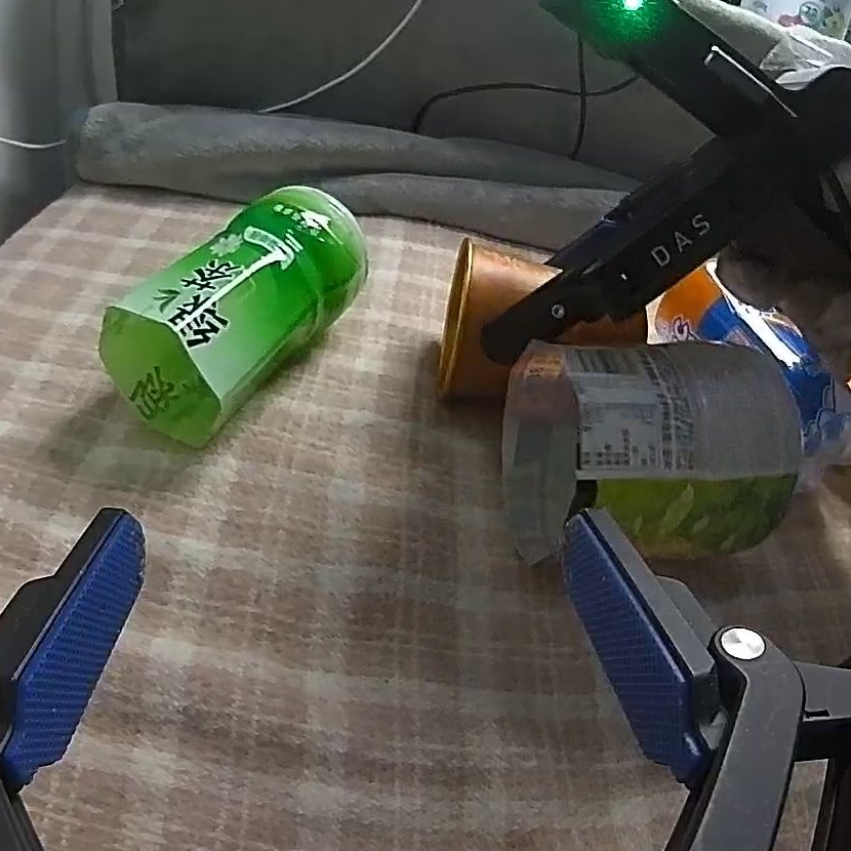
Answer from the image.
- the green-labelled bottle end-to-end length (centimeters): 12
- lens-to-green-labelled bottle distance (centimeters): 21
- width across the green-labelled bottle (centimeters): 6
